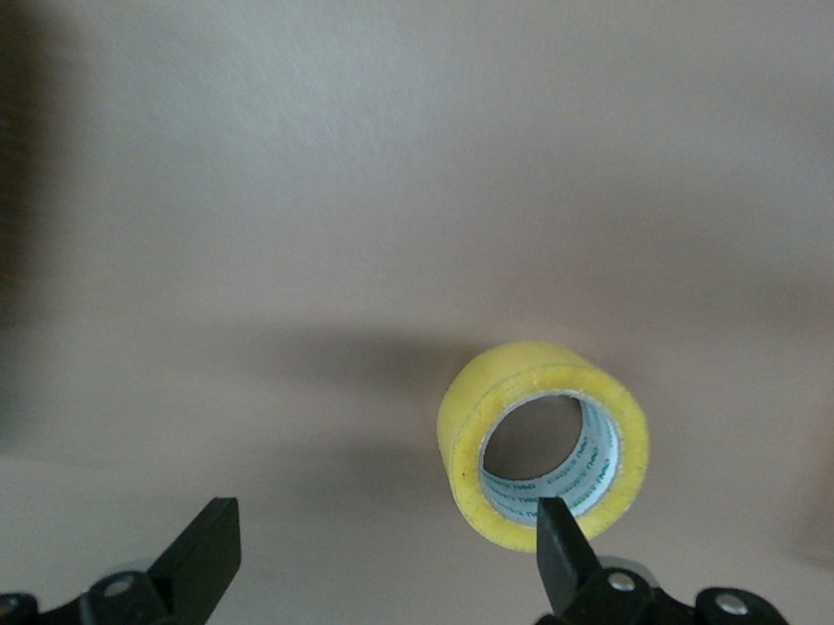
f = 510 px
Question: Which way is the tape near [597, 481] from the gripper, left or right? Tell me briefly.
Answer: My answer: right.

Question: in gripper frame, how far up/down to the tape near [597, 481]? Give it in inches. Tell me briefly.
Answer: The gripper should go 1.4 inches down.

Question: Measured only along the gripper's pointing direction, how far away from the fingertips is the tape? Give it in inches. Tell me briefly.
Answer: 4.1 inches.

